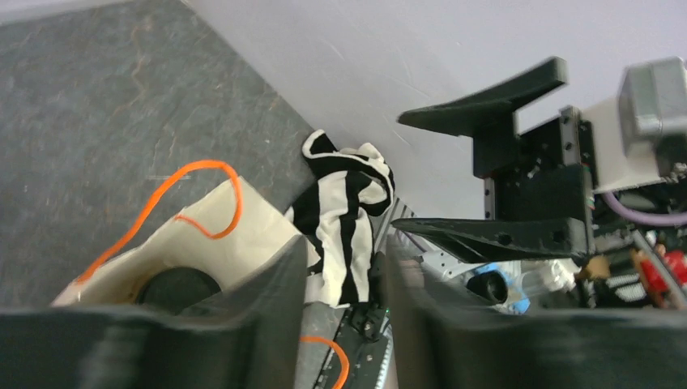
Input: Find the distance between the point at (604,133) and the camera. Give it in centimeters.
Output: That's 22.5cm.
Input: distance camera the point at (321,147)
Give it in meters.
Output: I'd say 0.826m.
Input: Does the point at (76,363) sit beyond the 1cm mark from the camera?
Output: Yes
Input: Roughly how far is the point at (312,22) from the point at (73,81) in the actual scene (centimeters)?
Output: Straight line: 45.3cm.
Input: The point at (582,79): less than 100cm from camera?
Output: Yes
